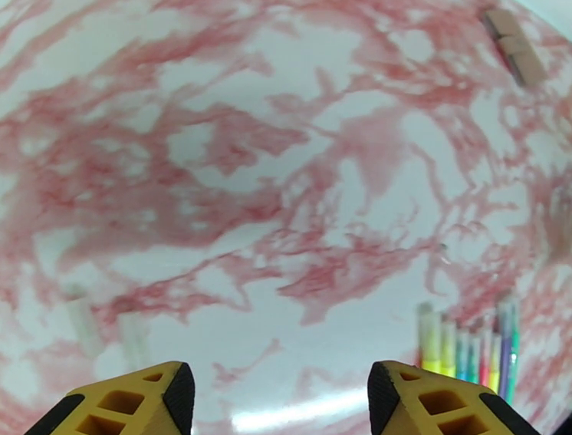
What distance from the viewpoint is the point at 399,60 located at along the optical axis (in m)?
0.234

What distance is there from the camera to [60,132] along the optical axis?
17.0 cm

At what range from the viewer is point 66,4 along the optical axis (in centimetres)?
17.3

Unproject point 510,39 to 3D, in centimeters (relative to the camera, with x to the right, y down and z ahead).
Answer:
(26.7, -21.1, 26.3)

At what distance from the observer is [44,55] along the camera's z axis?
0.551 feet

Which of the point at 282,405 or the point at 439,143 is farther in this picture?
the point at 439,143

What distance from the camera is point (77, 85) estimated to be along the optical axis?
6.86 inches

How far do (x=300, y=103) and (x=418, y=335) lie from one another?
0.185 m

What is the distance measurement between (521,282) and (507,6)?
39.9cm

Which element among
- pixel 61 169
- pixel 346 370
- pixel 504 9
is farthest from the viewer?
pixel 504 9

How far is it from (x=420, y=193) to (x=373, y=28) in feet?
0.473

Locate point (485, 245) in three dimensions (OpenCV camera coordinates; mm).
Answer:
(172, 23, 239)

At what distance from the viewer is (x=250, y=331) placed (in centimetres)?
18.9

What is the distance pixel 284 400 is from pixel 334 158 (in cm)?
16.4

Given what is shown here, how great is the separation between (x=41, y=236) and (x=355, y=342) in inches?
8.61

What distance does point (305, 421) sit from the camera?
19.1 cm

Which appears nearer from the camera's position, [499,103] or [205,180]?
[205,180]

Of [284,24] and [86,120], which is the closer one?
[86,120]

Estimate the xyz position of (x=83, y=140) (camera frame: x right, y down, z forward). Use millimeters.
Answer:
(-130, -50, 174)

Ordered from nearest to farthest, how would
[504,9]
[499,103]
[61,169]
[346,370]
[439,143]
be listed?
1. [61,169]
2. [346,370]
3. [439,143]
4. [499,103]
5. [504,9]

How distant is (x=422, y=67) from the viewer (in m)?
0.240

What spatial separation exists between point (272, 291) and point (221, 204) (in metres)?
0.061

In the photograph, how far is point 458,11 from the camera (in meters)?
0.267
